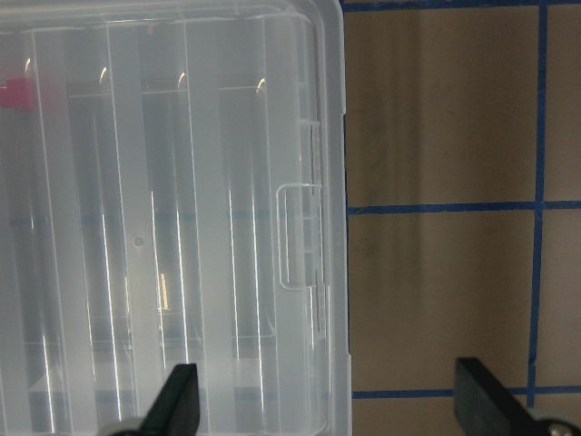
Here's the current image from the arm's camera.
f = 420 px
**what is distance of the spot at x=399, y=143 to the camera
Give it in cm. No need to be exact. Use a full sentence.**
The estimated depth of the spot at x=399, y=143 from the camera is 51 centimetres.

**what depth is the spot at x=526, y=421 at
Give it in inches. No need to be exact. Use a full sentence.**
From the viewpoint of this photo, the spot at x=526, y=421 is 4 inches away.

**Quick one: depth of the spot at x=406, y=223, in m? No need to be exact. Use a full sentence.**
The spot at x=406, y=223 lies at roughly 0.52 metres from the camera.

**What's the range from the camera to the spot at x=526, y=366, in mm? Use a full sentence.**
From the viewpoint of this photo, the spot at x=526, y=366 is 536 millimetres away.

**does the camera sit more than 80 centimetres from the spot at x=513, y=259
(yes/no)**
No

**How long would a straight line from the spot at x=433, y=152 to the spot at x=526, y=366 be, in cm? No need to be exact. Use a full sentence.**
The distance separating the spot at x=433, y=152 and the spot at x=526, y=366 is roughly 30 centimetres.

